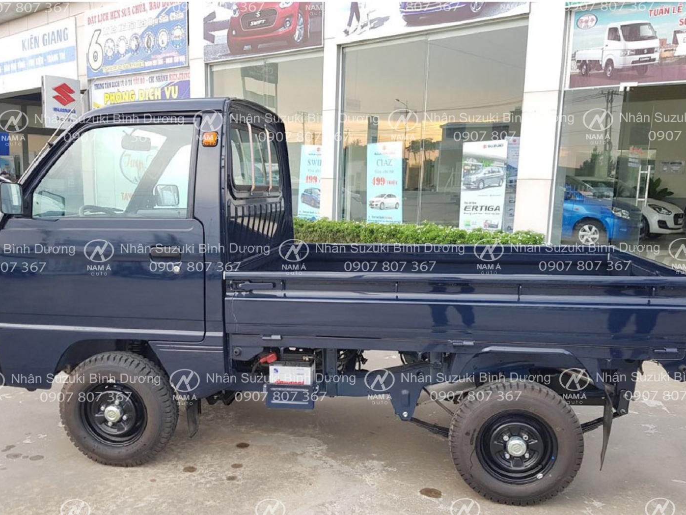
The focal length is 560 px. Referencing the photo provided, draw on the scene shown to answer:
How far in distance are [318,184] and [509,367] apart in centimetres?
781

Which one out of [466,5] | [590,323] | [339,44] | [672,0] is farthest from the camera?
[339,44]

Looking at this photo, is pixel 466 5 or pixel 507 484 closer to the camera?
pixel 507 484

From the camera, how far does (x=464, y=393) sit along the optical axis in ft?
11.6

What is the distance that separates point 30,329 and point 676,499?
4.14 m

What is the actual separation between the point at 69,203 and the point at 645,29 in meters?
7.07

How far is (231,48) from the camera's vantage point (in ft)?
37.6

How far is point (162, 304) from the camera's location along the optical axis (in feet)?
11.2

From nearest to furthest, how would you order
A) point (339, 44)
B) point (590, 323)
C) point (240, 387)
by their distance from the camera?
point (590, 323), point (240, 387), point (339, 44)

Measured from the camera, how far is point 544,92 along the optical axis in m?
7.84

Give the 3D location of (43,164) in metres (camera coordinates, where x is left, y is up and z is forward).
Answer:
(1.88, 0.58, 3.51)

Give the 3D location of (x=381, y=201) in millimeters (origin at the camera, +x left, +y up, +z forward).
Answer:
(-696, 999, 10007)

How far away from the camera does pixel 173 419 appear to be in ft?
11.6

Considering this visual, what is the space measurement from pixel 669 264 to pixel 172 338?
993 centimetres

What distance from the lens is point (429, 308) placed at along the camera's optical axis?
3.14 meters

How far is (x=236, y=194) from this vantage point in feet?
11.7

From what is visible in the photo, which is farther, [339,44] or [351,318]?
[339,44]

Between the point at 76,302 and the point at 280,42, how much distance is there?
8.57 meters

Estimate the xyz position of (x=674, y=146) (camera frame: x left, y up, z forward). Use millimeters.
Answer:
(-10493, 3505, 17658)

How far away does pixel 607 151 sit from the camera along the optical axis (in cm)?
785

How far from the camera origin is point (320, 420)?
4418mm

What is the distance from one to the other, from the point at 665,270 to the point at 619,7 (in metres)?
5.16

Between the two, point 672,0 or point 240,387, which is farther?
point 672,0
